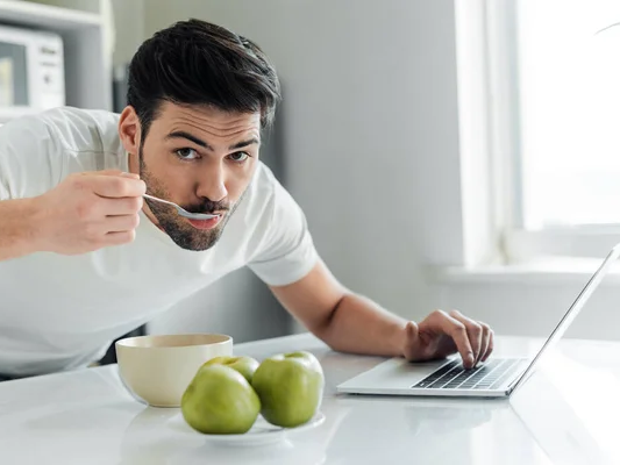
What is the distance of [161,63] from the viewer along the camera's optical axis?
1382mm

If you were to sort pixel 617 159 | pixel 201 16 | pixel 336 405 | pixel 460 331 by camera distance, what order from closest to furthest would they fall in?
pixel 336 405
pixel 460 331
pixel 617 159
pixel 201 16

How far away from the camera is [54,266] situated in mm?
1428

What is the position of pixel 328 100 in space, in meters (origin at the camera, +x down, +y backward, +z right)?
(-0.41, -2.63, 0.06)

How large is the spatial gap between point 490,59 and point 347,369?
136 centimetres

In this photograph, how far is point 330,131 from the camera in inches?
104

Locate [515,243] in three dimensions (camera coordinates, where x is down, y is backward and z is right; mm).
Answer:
(32, -2419, 592)

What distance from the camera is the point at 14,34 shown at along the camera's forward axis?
233cm

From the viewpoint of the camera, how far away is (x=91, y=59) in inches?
101

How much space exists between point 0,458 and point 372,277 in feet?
5.80

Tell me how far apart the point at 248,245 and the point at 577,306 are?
0.73 meters

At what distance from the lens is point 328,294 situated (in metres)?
1.73

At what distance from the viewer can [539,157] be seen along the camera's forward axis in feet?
7.85

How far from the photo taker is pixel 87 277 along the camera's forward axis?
57.1 inches

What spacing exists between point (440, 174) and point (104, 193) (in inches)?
60.1

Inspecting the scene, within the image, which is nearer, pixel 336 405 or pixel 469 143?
pixel 336 405

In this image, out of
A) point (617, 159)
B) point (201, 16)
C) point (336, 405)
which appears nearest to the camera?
point (336, 405)

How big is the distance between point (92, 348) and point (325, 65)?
132 cm

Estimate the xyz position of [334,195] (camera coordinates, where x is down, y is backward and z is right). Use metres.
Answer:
(-0.11, -2.63, 0.08)

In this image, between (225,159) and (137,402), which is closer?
(137,402)

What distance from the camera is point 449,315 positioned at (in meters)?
1.36

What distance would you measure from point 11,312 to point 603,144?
158 cm

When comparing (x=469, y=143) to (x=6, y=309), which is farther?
(x=469, y=143)
